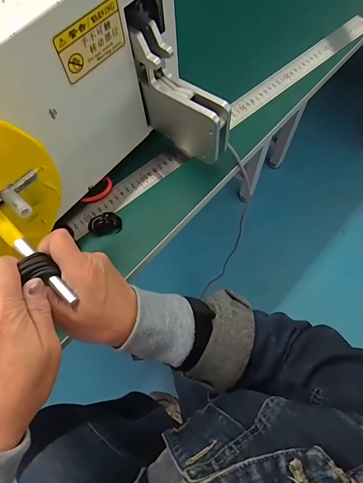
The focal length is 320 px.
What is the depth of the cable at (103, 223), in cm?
43.0
